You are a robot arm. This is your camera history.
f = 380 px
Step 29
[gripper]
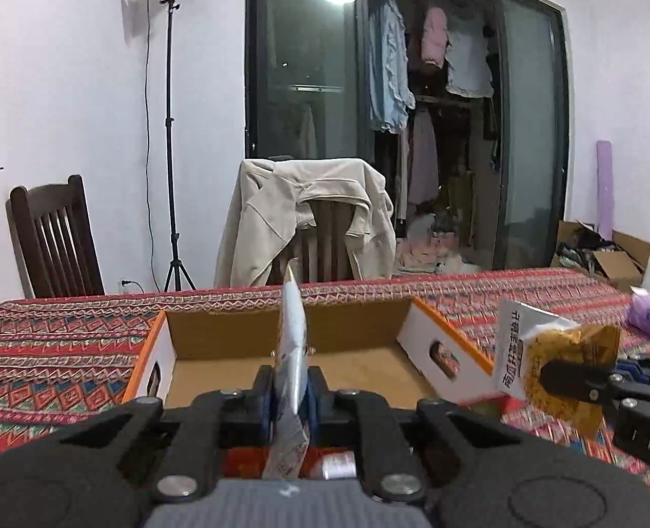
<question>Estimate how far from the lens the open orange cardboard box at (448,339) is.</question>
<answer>0.41 m</answer>
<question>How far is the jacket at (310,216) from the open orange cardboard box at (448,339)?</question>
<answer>0.91 m</answer>
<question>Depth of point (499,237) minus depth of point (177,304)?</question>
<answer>2.00 m</answer>
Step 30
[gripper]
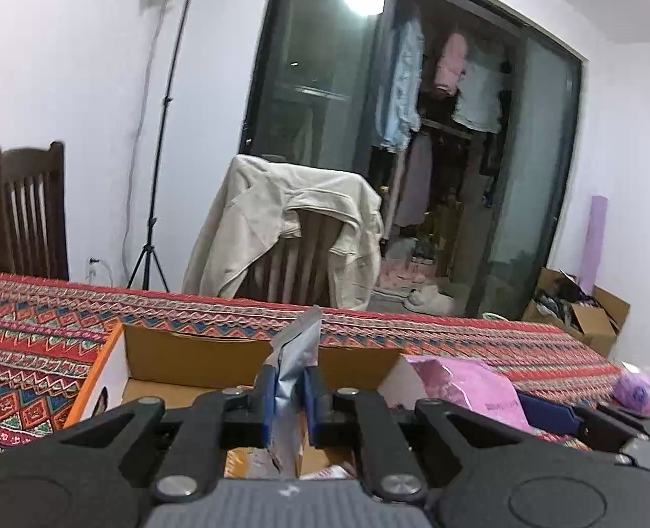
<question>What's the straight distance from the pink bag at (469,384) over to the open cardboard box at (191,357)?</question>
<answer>0.30 m</answer>
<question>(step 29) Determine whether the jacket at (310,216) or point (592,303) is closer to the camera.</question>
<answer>point (592,303)</answer>
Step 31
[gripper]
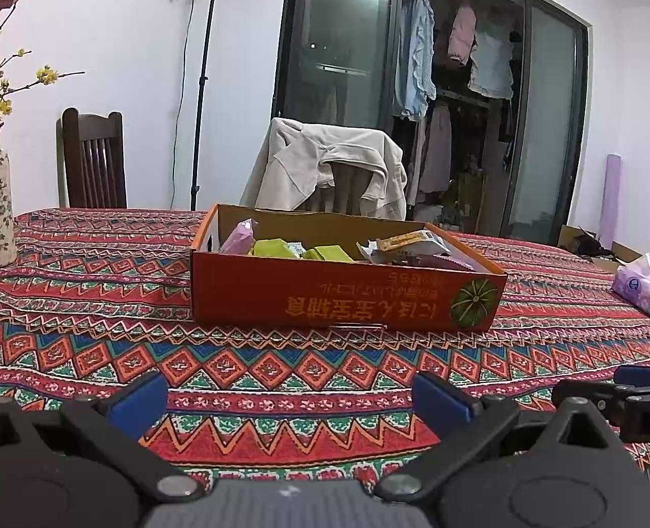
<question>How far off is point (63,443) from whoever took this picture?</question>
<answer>0.07 m</answer>
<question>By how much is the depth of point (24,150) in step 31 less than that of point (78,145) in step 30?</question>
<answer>0.44 m</answer>
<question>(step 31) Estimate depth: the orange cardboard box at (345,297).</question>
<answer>0.36 m</answer>
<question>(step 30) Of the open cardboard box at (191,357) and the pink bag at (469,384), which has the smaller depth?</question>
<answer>the pink bag</answer>
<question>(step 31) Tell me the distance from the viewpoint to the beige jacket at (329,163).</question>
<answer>1.36 m</answer>
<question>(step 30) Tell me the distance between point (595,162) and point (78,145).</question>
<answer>3.30 m</answer>
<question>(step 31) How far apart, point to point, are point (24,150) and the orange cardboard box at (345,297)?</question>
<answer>0.73 m</answer>
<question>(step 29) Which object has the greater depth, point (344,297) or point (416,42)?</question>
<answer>point (416,42)</answer>
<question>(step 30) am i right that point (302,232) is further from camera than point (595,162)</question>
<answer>no</answer>
